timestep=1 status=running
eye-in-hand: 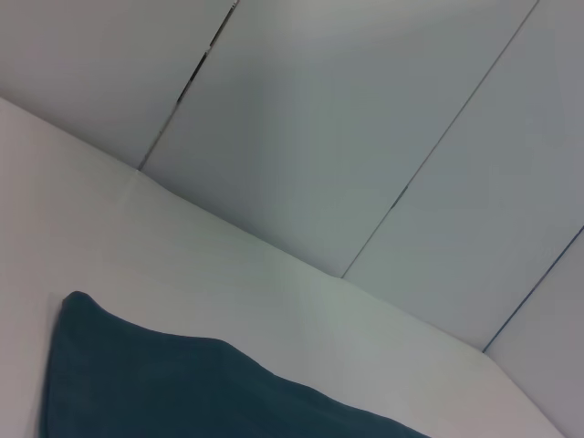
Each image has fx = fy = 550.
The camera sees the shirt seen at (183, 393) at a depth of 416mm.
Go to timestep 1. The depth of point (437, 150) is 935mm.
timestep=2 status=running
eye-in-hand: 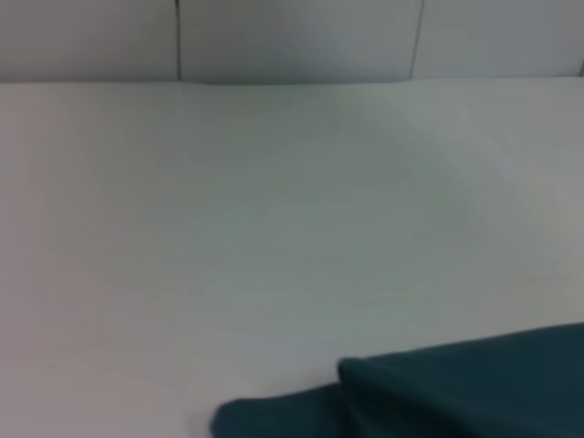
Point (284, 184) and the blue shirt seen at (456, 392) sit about 306mm from each other.
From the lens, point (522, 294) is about 404mm away.
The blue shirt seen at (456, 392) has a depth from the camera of 285mm.
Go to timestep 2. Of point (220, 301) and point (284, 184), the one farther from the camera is point (284, 184).
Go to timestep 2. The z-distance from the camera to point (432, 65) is 972mm.
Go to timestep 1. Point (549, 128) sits 972mm from the camera.
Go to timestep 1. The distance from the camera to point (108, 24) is 749mm.
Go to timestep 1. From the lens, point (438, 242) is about 1012mm away.
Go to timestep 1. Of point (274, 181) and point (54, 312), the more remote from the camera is point (274, 181).
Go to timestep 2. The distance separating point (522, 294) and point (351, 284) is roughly 123mm.
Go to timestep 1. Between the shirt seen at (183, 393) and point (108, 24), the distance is 540mm.
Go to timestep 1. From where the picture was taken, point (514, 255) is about 1071mm away.
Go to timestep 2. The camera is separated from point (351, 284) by 401mm.
